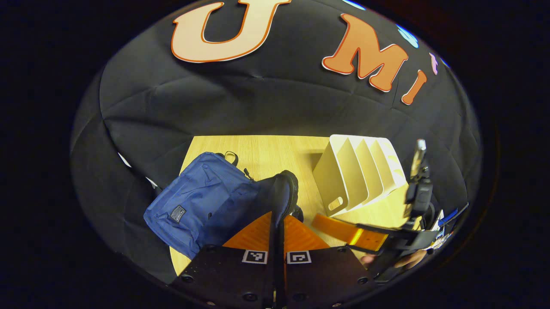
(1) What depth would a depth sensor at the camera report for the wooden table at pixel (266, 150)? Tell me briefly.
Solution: Looks like 58.9 cm.
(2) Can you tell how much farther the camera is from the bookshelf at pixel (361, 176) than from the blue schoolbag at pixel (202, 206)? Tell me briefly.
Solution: 8.6 cm behind.
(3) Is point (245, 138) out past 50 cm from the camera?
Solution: Yes
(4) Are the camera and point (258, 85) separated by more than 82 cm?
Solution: No
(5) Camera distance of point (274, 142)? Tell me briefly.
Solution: Depth: 62.7 cm.
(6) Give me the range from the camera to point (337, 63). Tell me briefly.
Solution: 28.7 cm from the camera.
